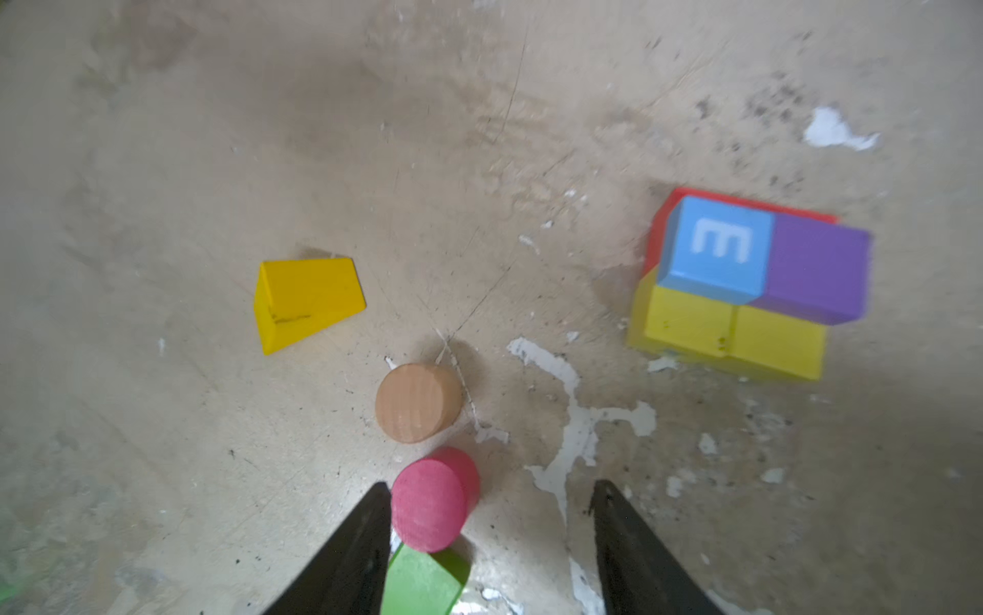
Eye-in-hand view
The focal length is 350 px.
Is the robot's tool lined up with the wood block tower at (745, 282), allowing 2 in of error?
No
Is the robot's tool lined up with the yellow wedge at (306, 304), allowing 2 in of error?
No
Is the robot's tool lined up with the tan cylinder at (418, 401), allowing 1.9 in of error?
Yes
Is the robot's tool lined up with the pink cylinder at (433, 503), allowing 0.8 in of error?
No
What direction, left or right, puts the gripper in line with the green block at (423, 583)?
Left
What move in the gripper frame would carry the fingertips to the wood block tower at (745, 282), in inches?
3.5 in to the right, 1.6 in up, 1.8 in forward
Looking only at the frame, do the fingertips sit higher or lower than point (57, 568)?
Higher
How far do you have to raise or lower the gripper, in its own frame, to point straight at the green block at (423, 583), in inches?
2.6 in down
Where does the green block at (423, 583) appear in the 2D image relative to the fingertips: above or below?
Below
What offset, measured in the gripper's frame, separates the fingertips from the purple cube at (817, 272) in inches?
4.3 in to the right, 1.8 in up, 1.8 in forward
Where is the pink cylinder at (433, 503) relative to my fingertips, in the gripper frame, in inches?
0.8 in to the left, 1.2 in down, 0.9 in forward
